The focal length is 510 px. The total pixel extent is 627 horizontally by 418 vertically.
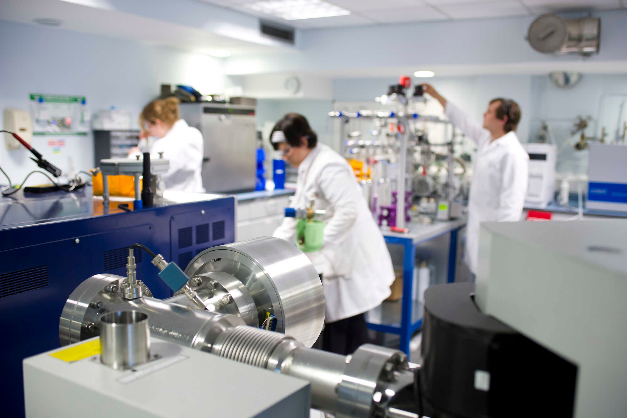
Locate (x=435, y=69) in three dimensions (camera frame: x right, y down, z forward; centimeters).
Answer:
(108, -123, 453)

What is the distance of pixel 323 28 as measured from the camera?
468cm

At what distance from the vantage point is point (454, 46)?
418 cm

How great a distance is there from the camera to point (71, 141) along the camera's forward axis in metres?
3.87

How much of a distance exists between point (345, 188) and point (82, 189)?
3.89ft

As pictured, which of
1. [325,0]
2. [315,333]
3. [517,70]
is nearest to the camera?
[315,333]

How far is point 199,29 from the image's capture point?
149 inches

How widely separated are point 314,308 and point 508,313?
46cm

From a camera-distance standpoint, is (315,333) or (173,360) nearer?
(173,360)

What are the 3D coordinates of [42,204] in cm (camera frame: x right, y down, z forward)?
(-83, -1, 156)

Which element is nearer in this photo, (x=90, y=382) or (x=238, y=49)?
(x=90, y=382)

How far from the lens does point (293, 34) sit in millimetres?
4672

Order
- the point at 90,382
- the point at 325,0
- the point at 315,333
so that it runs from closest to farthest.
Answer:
1. the point at 90,382
2. the point at 315,333
3. the point at 325,0

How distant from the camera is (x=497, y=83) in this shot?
15.3 feet

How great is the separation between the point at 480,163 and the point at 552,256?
11.0ft

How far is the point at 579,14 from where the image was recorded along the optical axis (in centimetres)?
374

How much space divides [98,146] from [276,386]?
3.92 meters

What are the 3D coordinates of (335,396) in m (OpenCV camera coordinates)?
(0.02, 0.21, 0.57)

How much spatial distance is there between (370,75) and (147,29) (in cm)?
232

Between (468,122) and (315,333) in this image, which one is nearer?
(315,333)

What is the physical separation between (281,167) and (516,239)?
451cm

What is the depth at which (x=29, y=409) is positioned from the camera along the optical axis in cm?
62

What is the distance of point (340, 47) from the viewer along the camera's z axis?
4.64 metres
